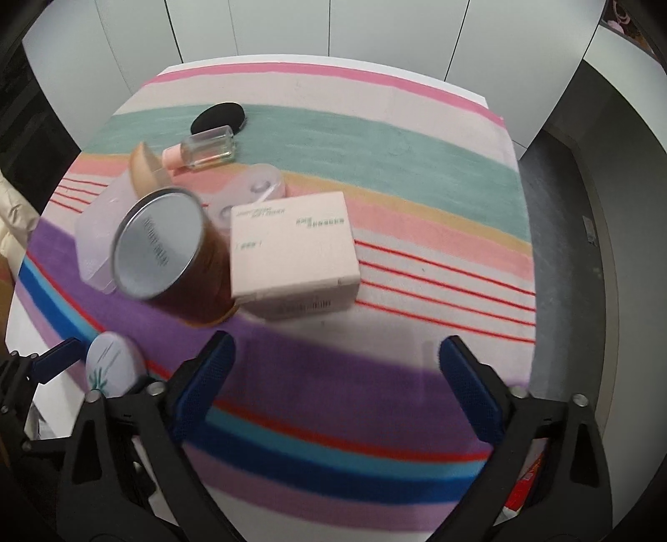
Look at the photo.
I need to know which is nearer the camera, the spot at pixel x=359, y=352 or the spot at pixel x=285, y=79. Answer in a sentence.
The spot at pixel x=359, y=352 is nearer.

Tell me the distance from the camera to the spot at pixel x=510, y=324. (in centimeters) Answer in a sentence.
I'd say 14.0 centimeters.

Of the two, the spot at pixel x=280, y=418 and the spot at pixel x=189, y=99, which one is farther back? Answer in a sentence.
I'd go with the spot at pixel x=189, y=99.

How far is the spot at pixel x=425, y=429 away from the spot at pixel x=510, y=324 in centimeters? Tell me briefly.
Around 8.9 centimeters, point to point.

